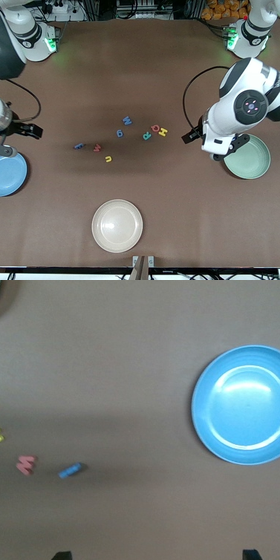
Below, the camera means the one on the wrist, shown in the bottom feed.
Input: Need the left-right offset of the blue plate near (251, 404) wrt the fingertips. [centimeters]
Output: 14.0cm to the right
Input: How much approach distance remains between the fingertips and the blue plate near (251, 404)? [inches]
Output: Approximately 13.4in
